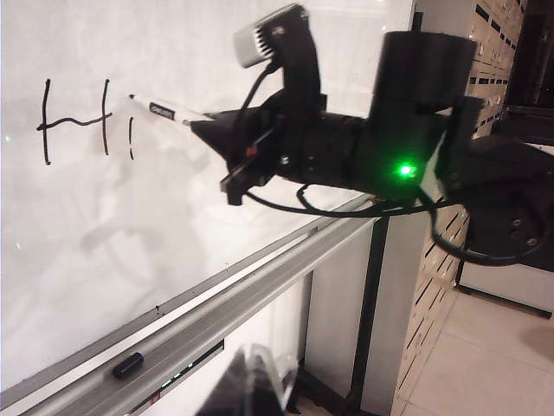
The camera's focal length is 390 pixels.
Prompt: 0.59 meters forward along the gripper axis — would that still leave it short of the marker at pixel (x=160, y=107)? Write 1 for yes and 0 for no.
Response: 0

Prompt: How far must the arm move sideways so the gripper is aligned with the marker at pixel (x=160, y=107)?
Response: From here, 0.111 meters left.

